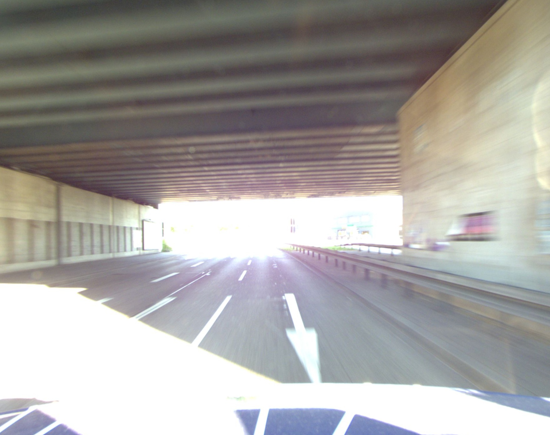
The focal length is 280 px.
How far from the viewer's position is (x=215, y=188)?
65.5ft

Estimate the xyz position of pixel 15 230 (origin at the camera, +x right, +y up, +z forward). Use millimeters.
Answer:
(-11682, -616, 12600)

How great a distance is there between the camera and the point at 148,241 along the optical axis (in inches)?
1035

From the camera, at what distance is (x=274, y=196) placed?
971 inches

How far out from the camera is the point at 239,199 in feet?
85.2

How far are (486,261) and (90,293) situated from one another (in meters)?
10.5

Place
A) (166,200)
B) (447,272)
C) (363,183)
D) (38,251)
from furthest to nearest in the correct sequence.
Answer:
1. (166,200)
2. (363,183)
3. (38,251)
4. (447,272)

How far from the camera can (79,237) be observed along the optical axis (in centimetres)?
1686

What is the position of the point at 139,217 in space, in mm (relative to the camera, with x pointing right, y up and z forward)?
(-12007, -28, 24998)

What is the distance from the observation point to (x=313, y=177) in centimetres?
1705

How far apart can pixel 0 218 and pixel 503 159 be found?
16.9 m

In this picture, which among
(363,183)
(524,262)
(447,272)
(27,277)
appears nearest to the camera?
(524,262)

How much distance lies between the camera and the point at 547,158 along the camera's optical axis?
364cm

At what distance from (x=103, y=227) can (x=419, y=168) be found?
19835 mm

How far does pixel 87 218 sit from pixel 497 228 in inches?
796

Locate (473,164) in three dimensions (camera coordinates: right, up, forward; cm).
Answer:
(330, 87, 491)

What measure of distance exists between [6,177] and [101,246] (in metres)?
7.51

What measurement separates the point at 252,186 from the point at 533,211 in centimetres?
1672

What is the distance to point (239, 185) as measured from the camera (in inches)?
774

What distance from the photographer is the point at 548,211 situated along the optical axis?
3597 millimetres

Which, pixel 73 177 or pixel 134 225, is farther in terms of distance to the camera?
pixel 134 225

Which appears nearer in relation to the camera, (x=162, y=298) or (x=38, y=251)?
(x=162, y=298)

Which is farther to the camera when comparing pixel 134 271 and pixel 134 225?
pixel 134 225
